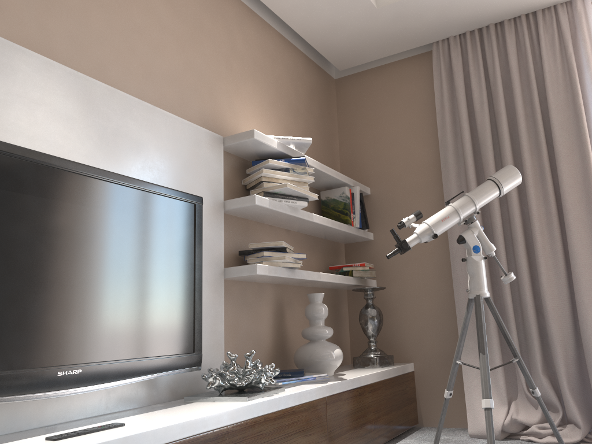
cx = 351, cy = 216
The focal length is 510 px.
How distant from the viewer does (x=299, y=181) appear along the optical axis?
2680 millimetres

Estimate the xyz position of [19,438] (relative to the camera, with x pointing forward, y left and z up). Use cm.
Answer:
(138, 90, -60)

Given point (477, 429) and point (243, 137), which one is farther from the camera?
point (477, 429)

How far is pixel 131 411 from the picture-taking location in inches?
69.7

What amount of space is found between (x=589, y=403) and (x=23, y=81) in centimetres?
289

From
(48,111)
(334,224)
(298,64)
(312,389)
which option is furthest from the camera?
(298,64)

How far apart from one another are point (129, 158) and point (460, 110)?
6.75 feet

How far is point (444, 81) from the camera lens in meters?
3.38

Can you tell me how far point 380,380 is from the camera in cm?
278

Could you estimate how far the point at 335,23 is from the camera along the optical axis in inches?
126

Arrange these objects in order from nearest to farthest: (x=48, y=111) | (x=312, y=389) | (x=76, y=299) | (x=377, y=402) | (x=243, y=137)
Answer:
1. (x=76, y=299)
2. (x=48, y=111)
3. (x=312, y=389)
4. (x=243, y=137)
5. (x=377, y=402)

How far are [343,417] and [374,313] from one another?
2.79 feet

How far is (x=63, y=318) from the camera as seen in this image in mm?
1512

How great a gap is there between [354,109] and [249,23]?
1076 millimetres

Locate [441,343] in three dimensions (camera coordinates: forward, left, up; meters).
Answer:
(3.21, -0.56, -0.80)

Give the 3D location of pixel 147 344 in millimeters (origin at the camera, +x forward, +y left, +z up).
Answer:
(1766, 710, -444)

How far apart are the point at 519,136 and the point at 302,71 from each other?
149 cm

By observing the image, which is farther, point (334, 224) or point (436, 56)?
point (436, 56)

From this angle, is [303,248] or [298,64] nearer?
[303,248]

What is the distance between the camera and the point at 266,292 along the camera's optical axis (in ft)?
8.95

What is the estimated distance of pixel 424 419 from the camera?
317 centimetres

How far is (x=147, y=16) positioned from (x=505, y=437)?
2753 mm

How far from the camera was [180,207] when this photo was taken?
6.57 ft
